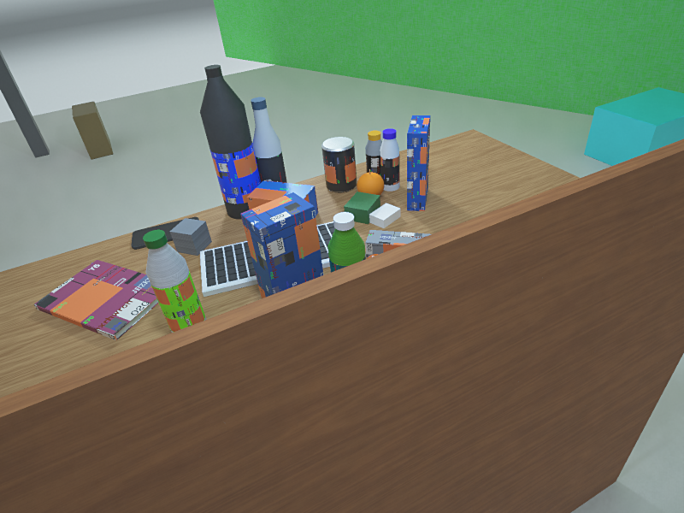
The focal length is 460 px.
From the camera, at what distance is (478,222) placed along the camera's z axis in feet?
1.551

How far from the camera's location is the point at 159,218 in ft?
8.772

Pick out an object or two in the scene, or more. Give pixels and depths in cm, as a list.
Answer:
- block [385, 215]: 94.6 cm
- bottle [390, 160]: 102.1 cm

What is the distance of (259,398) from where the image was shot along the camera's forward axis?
17.32 inches

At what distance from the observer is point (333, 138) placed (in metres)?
1.060

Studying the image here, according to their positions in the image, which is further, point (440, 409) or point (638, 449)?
point (638, 449)

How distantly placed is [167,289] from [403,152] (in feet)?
2.511

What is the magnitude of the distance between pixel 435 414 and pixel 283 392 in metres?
0.256

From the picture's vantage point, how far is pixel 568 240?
1.792 ft

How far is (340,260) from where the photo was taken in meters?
0.689

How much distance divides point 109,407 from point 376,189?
74.6 cm

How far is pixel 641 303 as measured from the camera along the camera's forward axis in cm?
73.8

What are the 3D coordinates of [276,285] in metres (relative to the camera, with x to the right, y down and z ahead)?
(-0.103, 0.047, 0.730)

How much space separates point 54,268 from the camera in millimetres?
930

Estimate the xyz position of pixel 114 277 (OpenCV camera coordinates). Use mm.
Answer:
(-426, 39, 866)

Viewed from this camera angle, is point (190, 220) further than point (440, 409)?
Yes

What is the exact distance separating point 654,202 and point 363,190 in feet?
1.822

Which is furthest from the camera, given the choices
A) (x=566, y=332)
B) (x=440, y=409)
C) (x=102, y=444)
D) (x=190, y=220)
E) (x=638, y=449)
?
(x=638, y=449)
